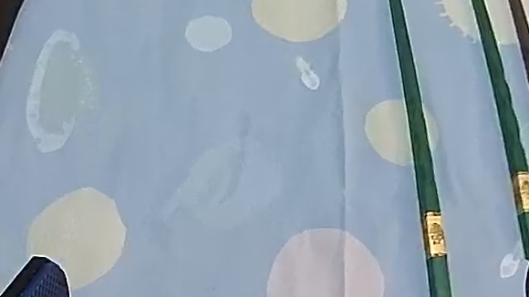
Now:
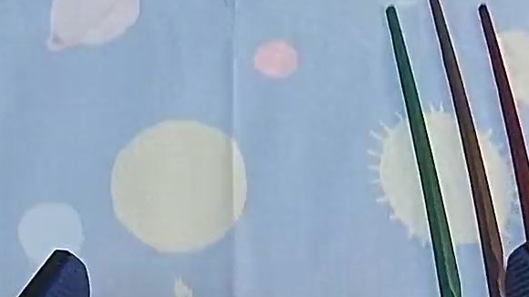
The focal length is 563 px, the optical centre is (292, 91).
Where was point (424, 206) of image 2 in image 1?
[475, 20]
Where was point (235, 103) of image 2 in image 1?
out of view
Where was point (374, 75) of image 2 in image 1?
out of view
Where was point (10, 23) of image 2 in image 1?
out of view
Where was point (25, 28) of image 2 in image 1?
out of view
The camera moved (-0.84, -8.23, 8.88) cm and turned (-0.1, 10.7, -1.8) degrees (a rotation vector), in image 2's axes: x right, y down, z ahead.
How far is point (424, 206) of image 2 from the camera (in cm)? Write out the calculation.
Same point in image 1: (475, 20)
Lens distortion: too large to triangulate
Depth ≈ 21.4 cm
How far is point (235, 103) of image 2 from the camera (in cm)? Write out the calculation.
Same point in image 1: out of view, so can't triangulate
Depth ≈ 22.8 cm
